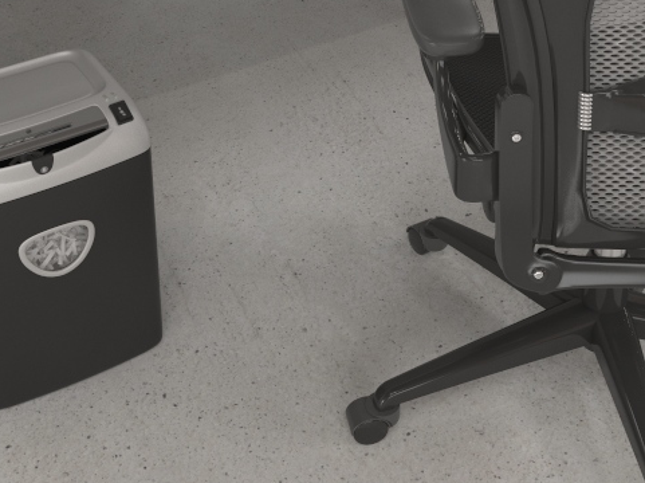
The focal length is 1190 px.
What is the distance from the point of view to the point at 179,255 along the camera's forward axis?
2.14 meters

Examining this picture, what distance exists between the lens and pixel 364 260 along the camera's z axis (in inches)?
83.2

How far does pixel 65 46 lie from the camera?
278 centimetres

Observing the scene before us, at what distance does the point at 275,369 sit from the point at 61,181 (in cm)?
48

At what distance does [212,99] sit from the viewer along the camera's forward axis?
2565mm

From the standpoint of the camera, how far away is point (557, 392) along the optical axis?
185 centimetres

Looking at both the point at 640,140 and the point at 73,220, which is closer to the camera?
the point at 640,140

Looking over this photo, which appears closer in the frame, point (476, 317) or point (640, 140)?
point (640, 140)

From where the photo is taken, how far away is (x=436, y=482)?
172 centimetres

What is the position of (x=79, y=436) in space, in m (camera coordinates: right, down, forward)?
(-0.36, 0.29, 1.81)

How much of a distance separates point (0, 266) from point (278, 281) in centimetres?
55

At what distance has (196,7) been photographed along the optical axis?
2920 mm

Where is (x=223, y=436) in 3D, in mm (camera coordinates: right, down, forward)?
(-147, 286, 1801)

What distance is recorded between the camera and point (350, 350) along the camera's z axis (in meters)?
1.93

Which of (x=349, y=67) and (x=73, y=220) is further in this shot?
(x=349, y=67)

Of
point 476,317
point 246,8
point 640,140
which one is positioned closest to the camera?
point 640,140

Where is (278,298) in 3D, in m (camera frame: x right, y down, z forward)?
(-0.08, 0.10, 2.04)

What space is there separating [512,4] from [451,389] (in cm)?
77

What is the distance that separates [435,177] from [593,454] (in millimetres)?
719

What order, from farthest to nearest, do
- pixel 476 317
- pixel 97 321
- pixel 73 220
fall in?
1. pixel 476 317
2. pixel 97 321
3. pixel 73 220

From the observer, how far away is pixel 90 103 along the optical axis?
1.68 m

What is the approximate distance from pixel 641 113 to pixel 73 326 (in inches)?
36.6

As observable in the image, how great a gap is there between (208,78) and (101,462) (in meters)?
1.11
